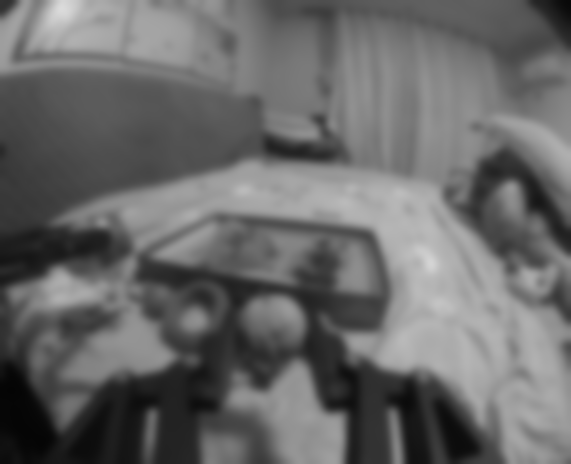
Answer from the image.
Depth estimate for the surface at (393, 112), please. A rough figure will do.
233 centimetres
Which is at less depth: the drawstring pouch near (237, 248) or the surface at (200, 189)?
The drawstring pouch near (237, 248)
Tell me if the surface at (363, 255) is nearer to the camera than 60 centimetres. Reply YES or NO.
YES
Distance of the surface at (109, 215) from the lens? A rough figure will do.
17 centimetres
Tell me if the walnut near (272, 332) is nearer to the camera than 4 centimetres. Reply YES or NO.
NO
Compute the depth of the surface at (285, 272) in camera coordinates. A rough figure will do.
30 centimetres
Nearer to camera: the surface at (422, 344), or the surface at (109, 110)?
The surface at (422, 344)
